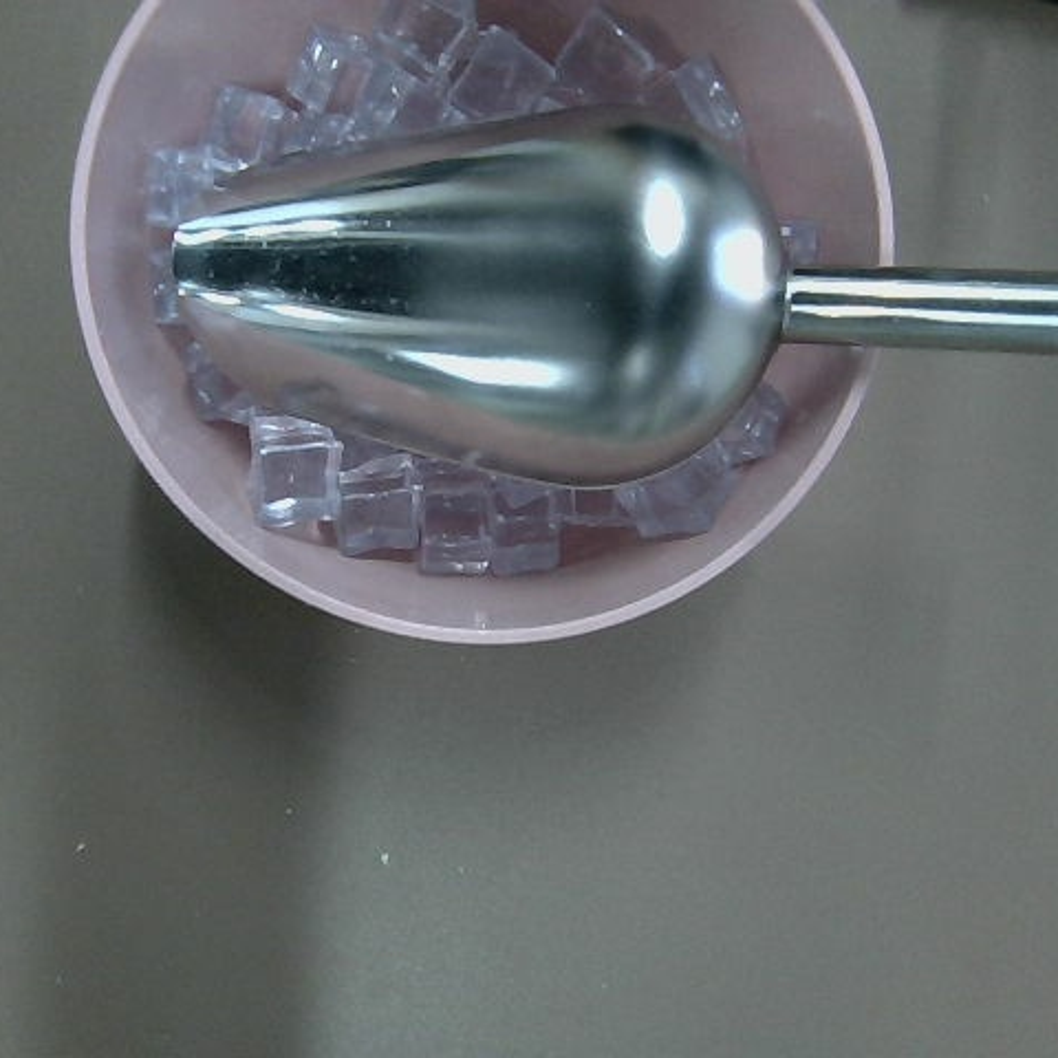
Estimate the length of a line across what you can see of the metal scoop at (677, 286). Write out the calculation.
True size ≈ 7.8 cm
Endpoints: (649, 115), (704, 444)
Apparent size = √((704 − 649)² + (444 − 115)²) = 334 px
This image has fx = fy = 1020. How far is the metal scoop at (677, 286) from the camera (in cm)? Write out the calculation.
Depth = focal length × true size ÷ apparent size = 1020 × 7.8 ÷ 334 = 23.8 cm
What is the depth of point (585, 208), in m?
0.23
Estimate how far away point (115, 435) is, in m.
0.34
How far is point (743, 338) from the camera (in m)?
0.23
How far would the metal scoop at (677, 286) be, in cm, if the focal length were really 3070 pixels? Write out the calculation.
Depth = focal length × true size ÷ apparent size = 3070 × 7.8 ÷ 334 = 71.7 cm
